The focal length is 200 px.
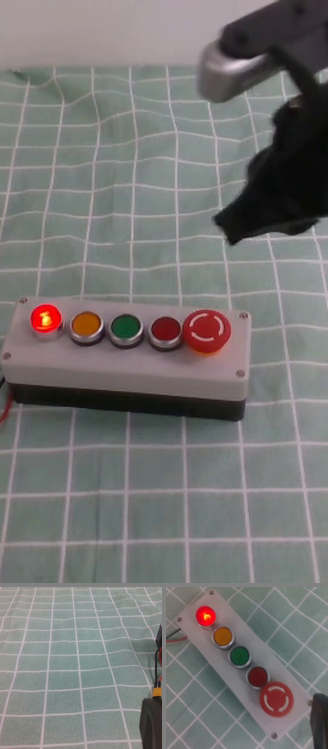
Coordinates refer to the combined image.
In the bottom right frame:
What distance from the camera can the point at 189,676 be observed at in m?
0.337

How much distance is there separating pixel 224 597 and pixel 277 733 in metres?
0.243

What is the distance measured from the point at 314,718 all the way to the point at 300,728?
0.211 m

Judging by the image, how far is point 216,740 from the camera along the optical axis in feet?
1.027

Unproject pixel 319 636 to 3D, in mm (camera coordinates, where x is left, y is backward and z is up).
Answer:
(-116, -327, 50)

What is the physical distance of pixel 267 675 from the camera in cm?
24.7

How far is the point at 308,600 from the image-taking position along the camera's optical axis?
343 mm

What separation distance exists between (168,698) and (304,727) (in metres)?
0.219

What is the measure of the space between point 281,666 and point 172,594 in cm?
24.8

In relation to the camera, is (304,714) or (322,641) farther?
(322,641)

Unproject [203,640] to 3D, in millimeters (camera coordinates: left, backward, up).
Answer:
(58, -278, 37)

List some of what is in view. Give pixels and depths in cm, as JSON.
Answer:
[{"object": "mushroom button", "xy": [276, 699], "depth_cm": 23.4}]

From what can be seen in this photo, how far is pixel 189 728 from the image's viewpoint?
32.0cm

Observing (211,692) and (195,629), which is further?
(211,692)

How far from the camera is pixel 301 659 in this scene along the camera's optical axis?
32.3 centimetres

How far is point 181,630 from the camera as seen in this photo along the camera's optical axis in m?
0.356

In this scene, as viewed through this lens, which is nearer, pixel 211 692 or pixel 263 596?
pixel 211 692

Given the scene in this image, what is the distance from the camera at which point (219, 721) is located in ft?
1.043
